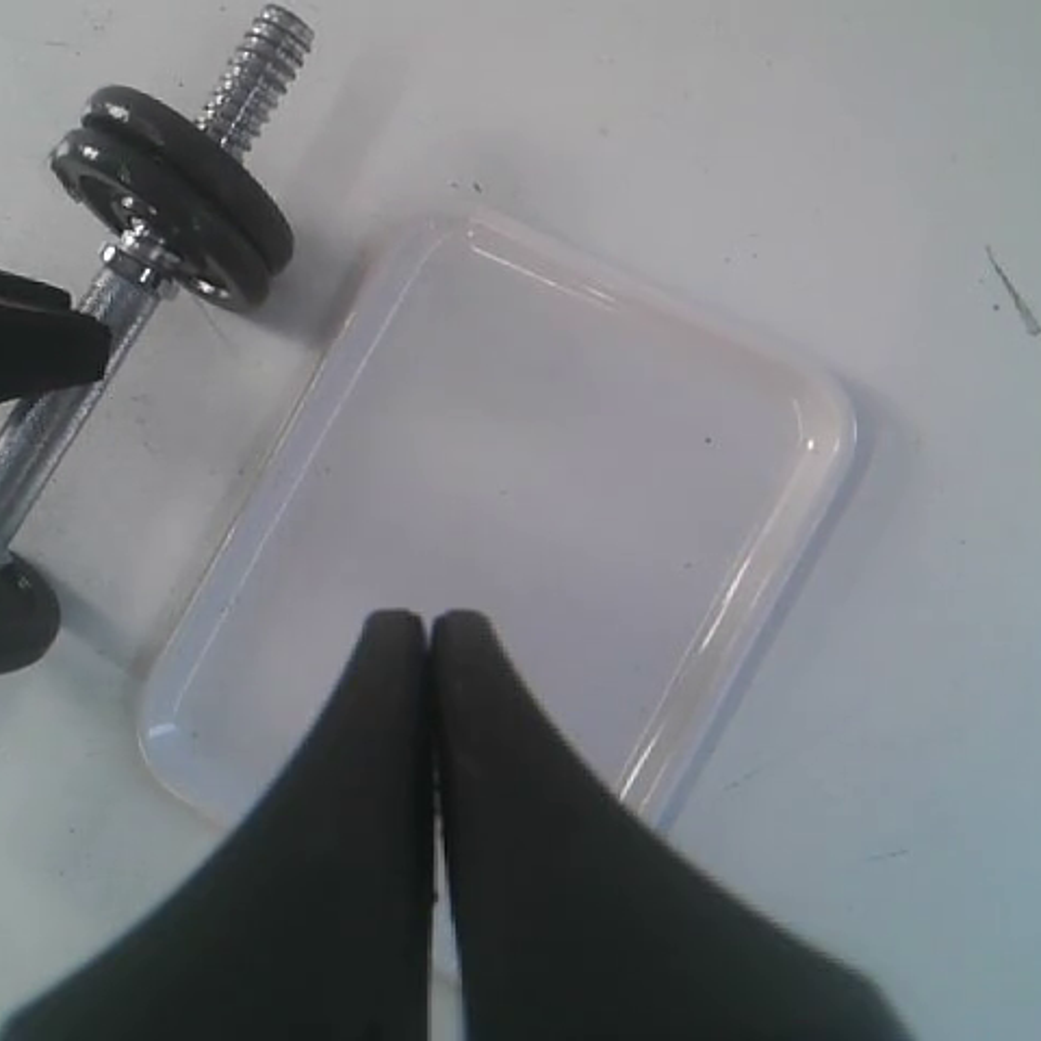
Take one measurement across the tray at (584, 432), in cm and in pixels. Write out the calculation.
True size ≈ 20.6 cm
Edges: (270, 458), (721, 705)
Size in the image = √((721 - 270)² + (705 - 458)²) = 514 px
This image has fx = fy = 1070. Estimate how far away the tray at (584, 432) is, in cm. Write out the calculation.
Depth = focal length × true size / size in the image = 1070 × 20.6 / 514 = 42.9 cm
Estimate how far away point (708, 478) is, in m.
0.420
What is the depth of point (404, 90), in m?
0.482
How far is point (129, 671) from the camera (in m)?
0.450
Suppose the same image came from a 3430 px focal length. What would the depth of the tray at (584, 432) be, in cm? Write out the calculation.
Depth = focal length × true size / size in the image = 3430 × 20.6 / 514 = 137.5 cm
